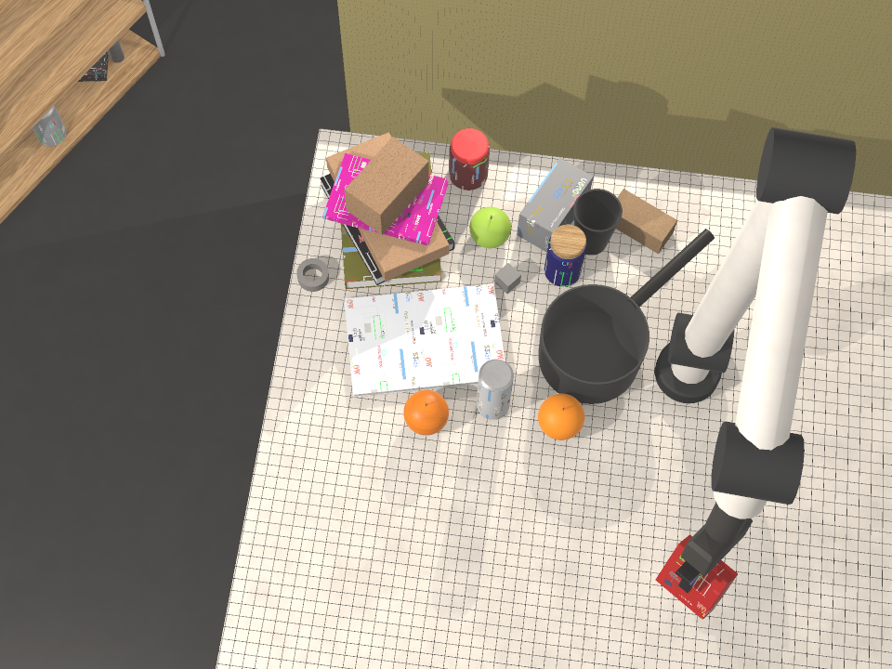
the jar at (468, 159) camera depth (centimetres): 230
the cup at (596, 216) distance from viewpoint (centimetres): 234
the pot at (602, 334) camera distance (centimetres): 229
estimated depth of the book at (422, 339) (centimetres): 227
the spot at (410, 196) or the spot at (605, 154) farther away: spot at (605, 154)
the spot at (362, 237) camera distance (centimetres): 229
